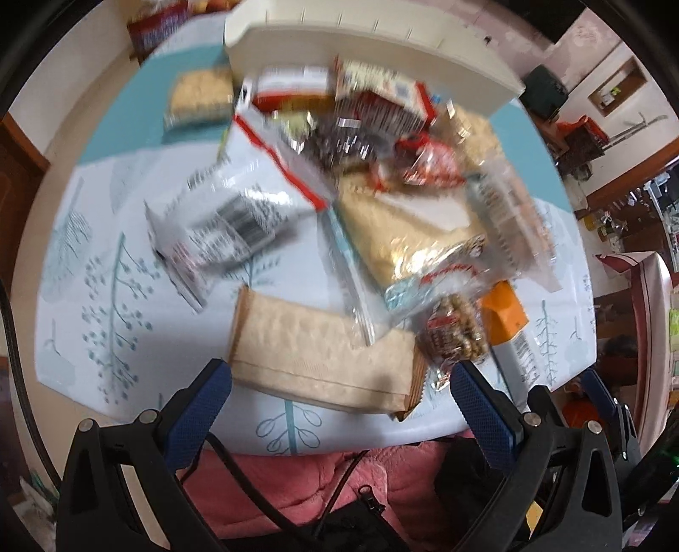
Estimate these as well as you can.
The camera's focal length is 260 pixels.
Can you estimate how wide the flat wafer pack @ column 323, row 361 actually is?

5.8 cm.

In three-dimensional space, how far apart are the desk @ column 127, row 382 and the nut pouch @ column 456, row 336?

23.0 cm.

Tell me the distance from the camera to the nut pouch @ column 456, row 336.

15.4 cm.

